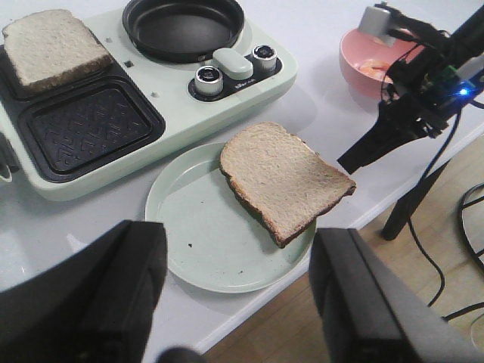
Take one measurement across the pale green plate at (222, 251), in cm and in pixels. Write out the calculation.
Actual span ≈ 17.6 cm
Edges: (159, 175), (280, 278)
Apparent span = √((280 - 159)² + (278 - 175)²) = 159 px
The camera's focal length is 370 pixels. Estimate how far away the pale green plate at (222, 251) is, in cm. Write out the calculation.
Distance = focal length · actual span / apparent span = 370 · 17.6 / 159 = 41.0 cm
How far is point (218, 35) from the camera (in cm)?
52.8
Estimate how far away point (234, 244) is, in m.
0.397
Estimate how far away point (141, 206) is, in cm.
42.3
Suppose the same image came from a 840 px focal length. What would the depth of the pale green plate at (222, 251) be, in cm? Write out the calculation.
Distance = focal length · actual span / apparent span = 840 · 17.6 / 159 = 93.0 cm
